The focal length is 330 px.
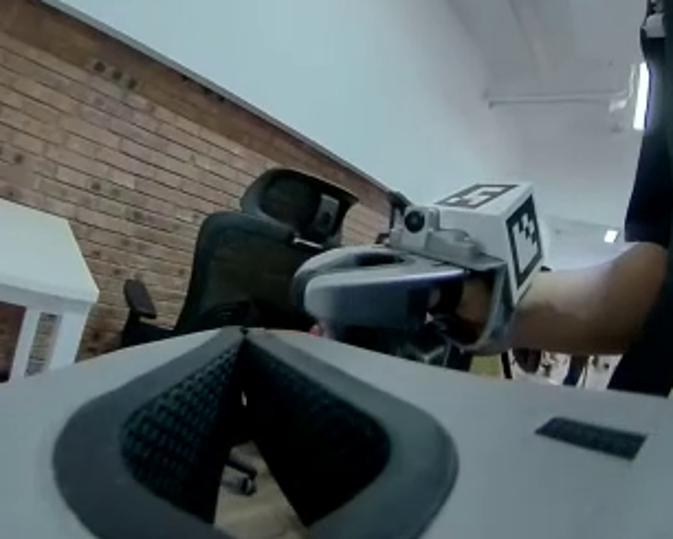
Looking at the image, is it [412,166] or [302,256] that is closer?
[302,256]

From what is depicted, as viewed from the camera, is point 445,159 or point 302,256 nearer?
point 302,256

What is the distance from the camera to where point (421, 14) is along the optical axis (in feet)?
6.165

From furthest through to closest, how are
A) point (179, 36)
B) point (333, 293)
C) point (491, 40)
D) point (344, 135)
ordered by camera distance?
point (491, 40)
point (344, 135)
point (179, 36)
point (333, 293)

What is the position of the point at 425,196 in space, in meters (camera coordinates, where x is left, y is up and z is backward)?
(-0.663, 0.506, -2.465)

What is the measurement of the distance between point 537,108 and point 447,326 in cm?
464.1

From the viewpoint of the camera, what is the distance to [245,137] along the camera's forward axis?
133.4 centimetres

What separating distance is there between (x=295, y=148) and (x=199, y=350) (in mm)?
1593

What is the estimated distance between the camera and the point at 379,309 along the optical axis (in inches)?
7.89

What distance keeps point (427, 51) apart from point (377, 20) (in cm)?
62.3

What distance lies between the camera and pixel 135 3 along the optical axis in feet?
2.269

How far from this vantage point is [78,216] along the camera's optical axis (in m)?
0.940

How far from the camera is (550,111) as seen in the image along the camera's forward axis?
12.038 ft

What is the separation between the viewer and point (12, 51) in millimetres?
560

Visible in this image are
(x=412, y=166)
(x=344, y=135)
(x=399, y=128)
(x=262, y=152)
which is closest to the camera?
(x=262, y=152)

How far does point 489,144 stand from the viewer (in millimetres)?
3278

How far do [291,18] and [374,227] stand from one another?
1430 millimetres

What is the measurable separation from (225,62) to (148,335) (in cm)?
103.4

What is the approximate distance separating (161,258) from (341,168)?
1.106 meters

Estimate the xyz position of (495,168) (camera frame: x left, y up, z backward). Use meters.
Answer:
(-1.801, 1.016, -3.588)

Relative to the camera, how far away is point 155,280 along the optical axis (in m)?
1.266

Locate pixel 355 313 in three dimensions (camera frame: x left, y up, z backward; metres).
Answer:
(-0.011, -0.025, -0.197)
